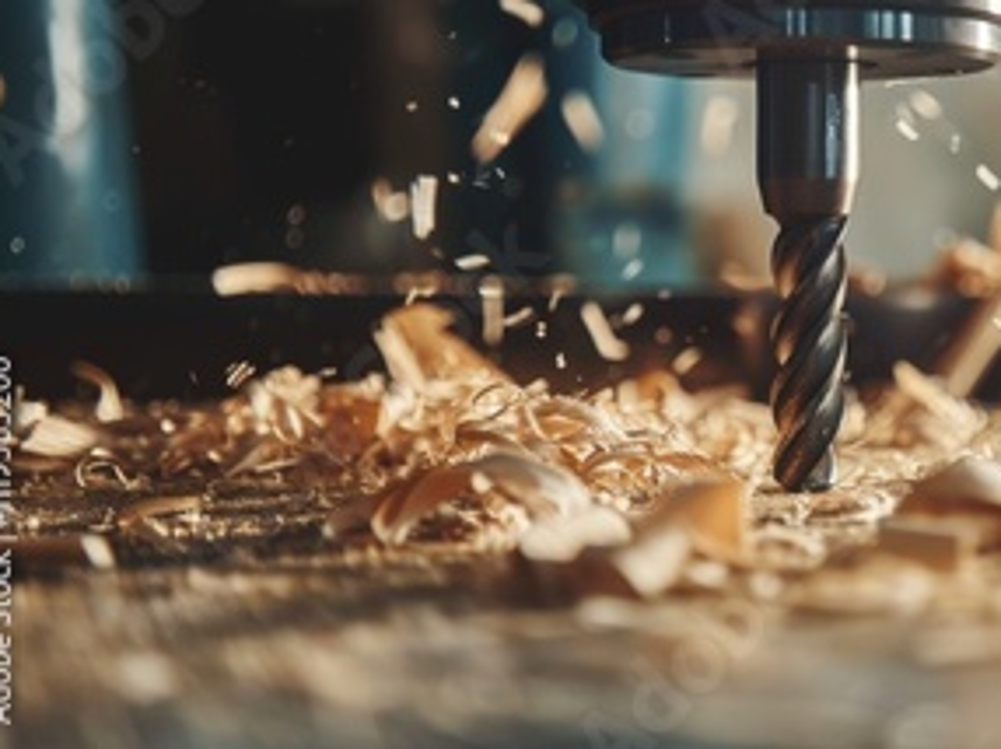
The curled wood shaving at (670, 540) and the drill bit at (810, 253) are 83 millimeters apart.
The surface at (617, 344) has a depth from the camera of 626 millimeters.
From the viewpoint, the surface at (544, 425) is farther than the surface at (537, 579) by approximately 105 millimeters.
